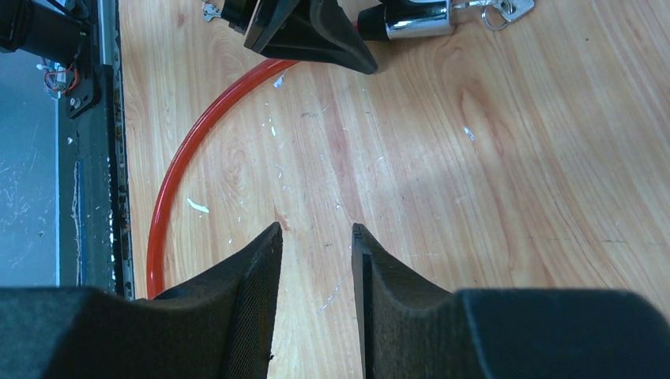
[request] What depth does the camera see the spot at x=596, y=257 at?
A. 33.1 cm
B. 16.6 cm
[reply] B
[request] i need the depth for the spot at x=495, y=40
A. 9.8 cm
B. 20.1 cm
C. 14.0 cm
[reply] B
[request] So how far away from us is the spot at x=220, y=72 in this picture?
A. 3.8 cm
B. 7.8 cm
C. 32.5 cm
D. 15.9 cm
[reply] C
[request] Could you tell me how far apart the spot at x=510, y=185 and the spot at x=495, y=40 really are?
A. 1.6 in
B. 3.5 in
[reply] B
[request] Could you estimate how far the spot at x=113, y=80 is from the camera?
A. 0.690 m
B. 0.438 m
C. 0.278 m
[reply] B
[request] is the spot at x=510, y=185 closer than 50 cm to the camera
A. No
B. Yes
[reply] B
